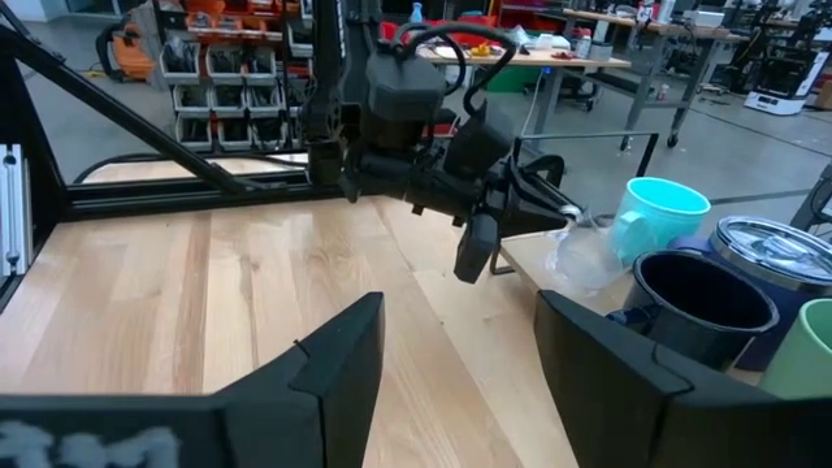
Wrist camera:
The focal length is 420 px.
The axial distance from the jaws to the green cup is 11 centimeters.
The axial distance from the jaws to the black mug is 16 centimeters.
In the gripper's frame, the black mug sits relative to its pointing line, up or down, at 11 centimeters down.
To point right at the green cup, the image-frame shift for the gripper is down.
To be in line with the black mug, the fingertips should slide 19 centimeters to the right.
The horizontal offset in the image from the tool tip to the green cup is 21 centimeters to the right.
